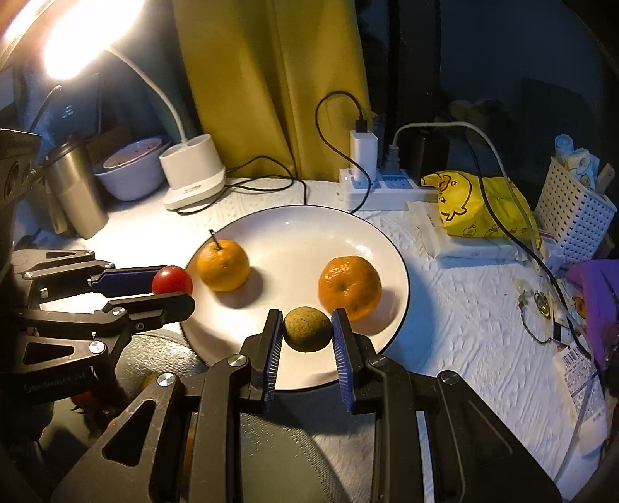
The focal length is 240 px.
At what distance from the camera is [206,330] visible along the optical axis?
0.521 ft

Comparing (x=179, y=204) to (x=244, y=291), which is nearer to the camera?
(x=244, y=291)

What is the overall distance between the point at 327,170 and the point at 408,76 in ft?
0.624

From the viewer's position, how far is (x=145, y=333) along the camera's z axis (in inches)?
6.44

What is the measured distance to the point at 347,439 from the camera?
11.0 cm

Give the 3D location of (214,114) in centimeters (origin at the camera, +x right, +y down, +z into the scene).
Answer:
(-13.8, -20.9, 29.6)

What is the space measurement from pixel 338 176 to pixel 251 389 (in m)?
0.311

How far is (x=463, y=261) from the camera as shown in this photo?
0.671ft

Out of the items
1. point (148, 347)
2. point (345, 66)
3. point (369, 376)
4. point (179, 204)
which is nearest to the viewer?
point (369, 376)

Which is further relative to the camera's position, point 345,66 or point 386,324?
point 345,66

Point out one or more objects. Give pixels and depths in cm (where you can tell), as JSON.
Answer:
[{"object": "small yellow-green round fruit", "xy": [308, 329], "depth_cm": 10.9}, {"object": "red tomato", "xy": [172, 279], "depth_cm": 12.7}, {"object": "white plate", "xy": [310, 232], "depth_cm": 23.3}, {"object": "stem", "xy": [214, 238]}]

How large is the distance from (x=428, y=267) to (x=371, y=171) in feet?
0.439

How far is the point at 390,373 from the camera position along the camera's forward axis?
0.069 meters

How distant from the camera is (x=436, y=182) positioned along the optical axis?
0.744ft

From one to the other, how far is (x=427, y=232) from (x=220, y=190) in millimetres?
272

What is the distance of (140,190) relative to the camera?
32.0 cm

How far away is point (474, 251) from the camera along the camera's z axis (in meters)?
0.194

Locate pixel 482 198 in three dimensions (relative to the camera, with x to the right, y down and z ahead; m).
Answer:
(0.163, -0.051, 0.173)
